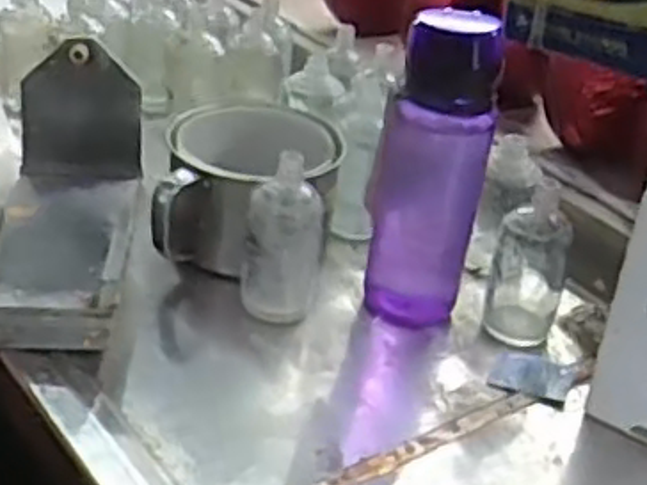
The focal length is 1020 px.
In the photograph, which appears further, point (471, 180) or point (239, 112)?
point (239, 112)

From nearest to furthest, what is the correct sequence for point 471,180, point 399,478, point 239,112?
point 399,478 → point 471,180 → point 239,112

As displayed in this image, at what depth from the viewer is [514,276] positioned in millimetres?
800

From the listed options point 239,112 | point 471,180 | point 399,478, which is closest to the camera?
point 399,478

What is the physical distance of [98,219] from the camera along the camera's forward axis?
77.2 centimetres

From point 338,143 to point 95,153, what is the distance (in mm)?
206

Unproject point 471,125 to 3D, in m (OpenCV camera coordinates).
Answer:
(0.101, -0.080, 0.685)

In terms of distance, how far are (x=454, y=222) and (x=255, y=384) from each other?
0.18m

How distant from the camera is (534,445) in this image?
66.3 centimetres

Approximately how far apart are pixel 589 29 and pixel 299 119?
309 mm

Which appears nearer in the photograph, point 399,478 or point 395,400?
point 399,478

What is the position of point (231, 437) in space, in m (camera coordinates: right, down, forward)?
(-0.058, 0.123, 0.653)

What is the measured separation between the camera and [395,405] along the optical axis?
72.6cm

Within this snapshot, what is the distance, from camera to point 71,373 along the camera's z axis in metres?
0.69

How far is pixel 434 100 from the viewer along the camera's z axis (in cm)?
67.4

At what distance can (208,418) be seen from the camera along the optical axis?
664mm

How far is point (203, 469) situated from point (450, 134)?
0.27 meters

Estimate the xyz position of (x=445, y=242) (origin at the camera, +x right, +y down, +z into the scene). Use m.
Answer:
(0.087, -0.001, 0.724)

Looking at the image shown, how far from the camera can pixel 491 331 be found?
0.77 metres

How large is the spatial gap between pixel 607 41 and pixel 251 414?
326mm

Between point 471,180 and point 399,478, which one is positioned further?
point 471,180

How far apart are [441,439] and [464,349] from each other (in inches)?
4.75

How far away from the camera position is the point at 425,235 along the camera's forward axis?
0.72 meters
